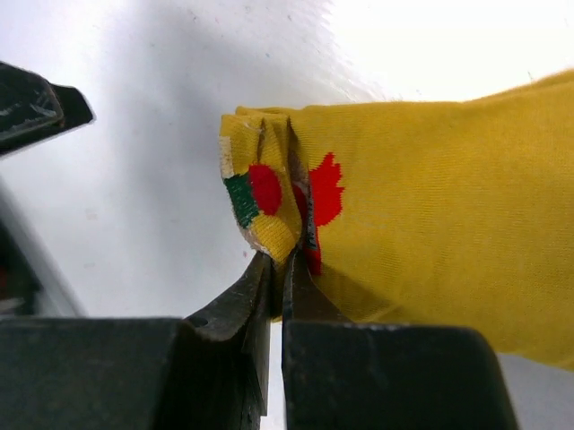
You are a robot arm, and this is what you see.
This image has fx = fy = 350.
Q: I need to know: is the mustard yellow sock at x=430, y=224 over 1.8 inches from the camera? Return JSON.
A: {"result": true}
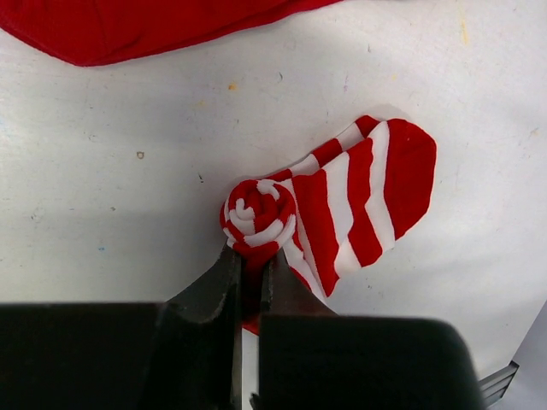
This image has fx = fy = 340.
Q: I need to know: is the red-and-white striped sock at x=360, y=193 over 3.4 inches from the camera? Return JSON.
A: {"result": true}
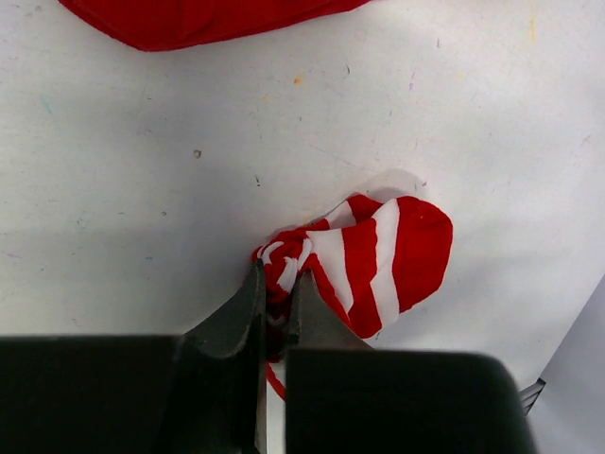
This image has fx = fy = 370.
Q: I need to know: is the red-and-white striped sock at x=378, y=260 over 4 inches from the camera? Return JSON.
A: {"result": true}
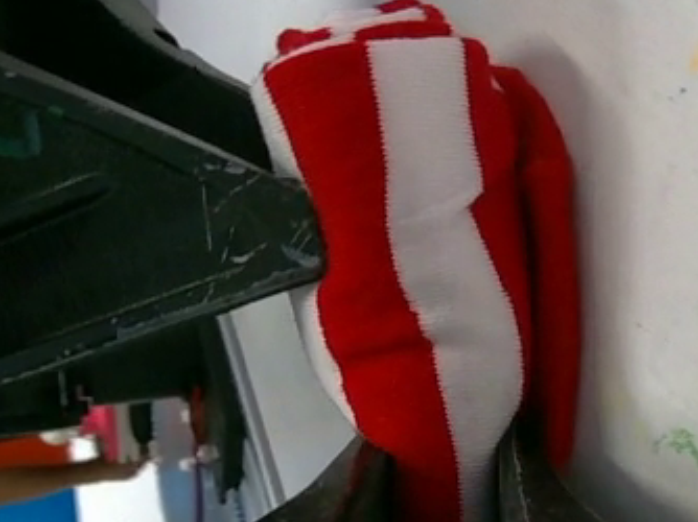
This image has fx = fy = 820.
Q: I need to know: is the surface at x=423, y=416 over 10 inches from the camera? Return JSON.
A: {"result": false}
